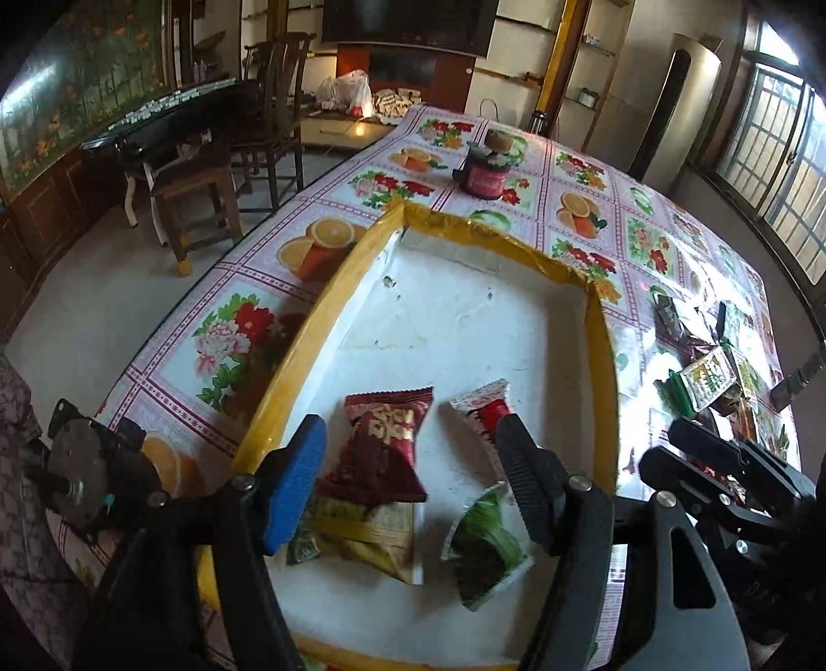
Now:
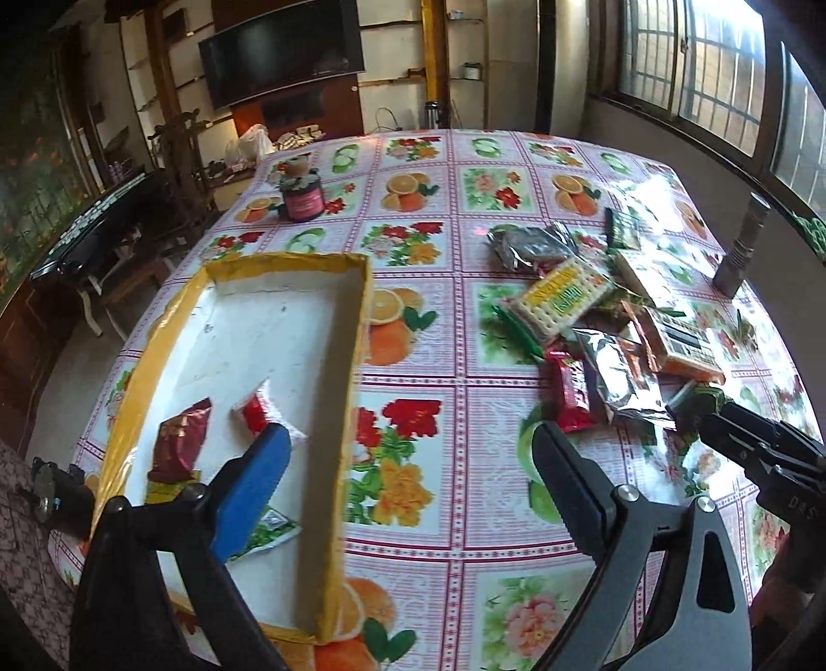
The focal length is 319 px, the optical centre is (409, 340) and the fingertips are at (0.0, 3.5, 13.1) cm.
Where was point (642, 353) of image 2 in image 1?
[742, 441]
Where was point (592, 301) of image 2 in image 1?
[724, 389]
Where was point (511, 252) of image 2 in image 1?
[678, 323]
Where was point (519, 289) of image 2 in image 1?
[677, 358]
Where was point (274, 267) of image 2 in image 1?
[488, 244]
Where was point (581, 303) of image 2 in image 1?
[719, 388]
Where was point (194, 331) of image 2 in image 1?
[371, 279]
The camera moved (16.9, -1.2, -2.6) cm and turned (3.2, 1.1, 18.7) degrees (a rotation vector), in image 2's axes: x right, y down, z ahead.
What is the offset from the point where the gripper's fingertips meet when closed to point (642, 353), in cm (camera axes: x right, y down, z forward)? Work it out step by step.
In image 1: (742, 441)
Lens distortion: too large to triangulate
Depth by eye ≈ 20.3 cm
Right of the camera ≈ 18.5 cm
Down from the camera ≈ 1.0 cm
Offset = (right, down, depth) - fingertips = (18.5, 1.0, 20.3) - (0.0, 3.5, 13.1) = (18.5, -2.5, 7.2) cm
Between the fingers? no
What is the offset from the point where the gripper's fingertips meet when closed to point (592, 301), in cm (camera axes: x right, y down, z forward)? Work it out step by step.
In image 1: (724, 389)
Lens distortion: too large to triangulate
Depth by eye ≈ 23.2 cm
Right of the camera ≈ 15.2 cm
Down from the camera ≈ -3.2 cm
Offset = (right, down, depth) - fingertips = (15.2, -3.2, 23.2) - (0.0, 3.5, 13.1) = (15.2, -6.7, 10.1) cm
Between the fingers? no
